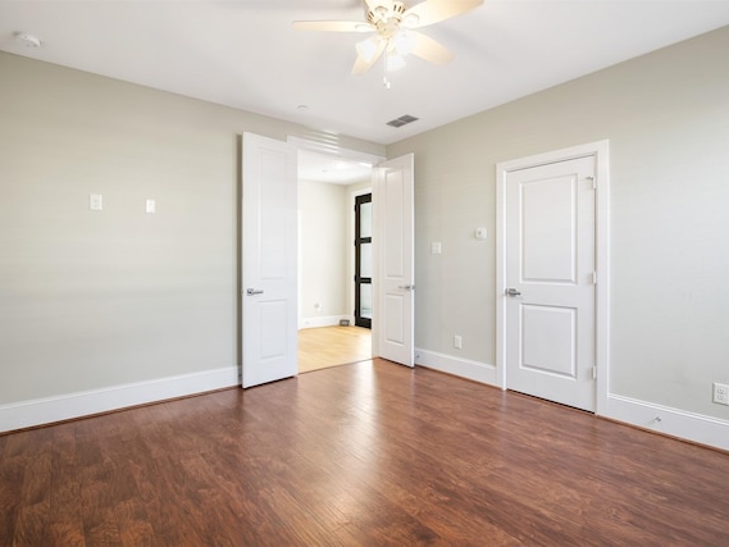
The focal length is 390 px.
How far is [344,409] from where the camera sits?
3.15 m

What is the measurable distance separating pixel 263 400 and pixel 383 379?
123cm

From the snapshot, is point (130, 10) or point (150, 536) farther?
point (130, 10)

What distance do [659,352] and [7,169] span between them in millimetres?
4775

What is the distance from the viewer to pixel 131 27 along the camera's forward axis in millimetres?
2475

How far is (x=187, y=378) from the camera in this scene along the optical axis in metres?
3.47

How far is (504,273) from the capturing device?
3.67 meters

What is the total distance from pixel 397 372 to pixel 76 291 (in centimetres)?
302

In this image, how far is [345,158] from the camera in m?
4.65

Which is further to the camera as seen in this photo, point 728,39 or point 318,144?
point 318,144

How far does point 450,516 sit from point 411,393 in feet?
5.67

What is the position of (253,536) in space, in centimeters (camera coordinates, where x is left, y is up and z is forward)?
(48, -113, 167)

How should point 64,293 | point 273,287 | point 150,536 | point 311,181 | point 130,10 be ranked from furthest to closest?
1. point 311,181
2. point 273,287
3. point 64,293
4. point 130,10
5. point 150,536

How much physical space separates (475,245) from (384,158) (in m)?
1.80

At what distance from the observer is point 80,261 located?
2969 mm

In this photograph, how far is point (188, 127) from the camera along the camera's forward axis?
3.48 m

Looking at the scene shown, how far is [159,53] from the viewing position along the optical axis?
276 centimetres

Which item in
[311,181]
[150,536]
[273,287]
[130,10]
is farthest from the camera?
[311,181]

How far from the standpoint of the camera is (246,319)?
3666 mm

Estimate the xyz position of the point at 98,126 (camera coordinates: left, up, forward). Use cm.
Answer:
(209, 116, 305)

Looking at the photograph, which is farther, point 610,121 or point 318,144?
point 318,144

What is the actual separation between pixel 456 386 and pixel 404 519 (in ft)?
6.95

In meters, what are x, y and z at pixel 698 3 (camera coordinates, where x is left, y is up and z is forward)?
(-1.92, 1.56, 2.22)
